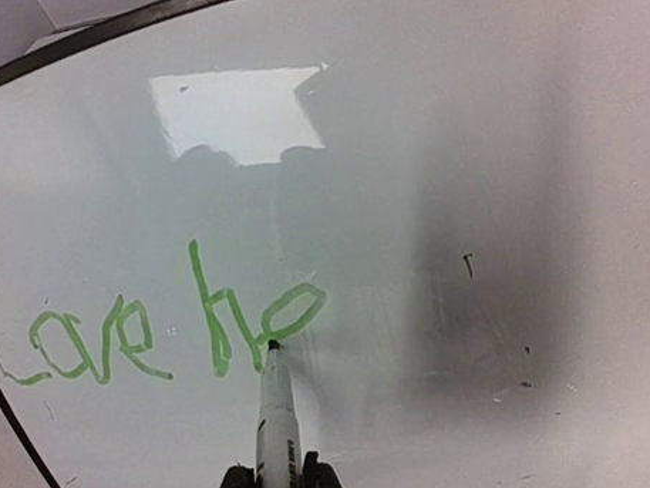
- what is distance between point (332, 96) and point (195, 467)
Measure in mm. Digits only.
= 141
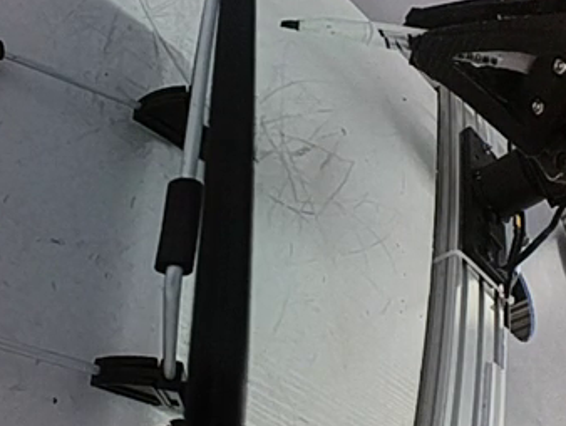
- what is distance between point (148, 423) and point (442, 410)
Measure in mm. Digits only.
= 239
